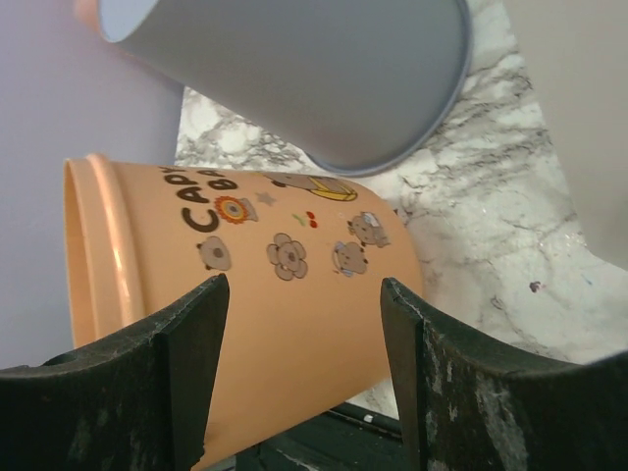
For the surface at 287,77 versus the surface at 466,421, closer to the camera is the surface at 466,421.
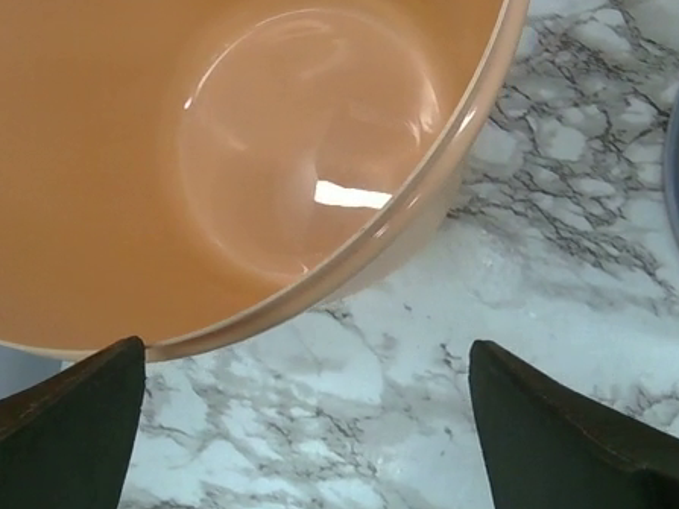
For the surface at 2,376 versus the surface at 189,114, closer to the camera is the surface at 189,114.
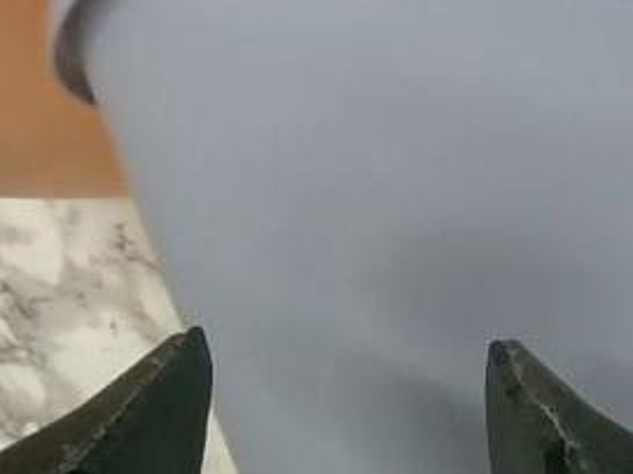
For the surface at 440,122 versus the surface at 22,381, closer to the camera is the surface at 440,122.
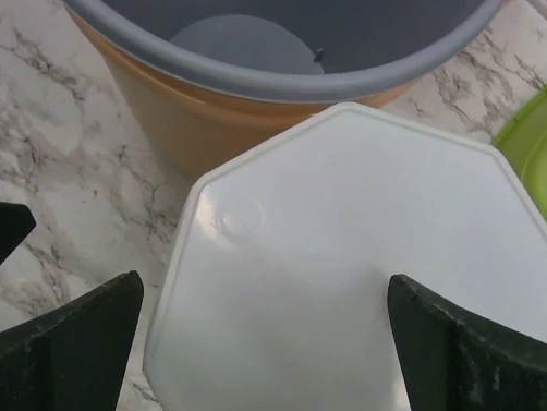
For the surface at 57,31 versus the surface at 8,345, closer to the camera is the surface at 8,345.
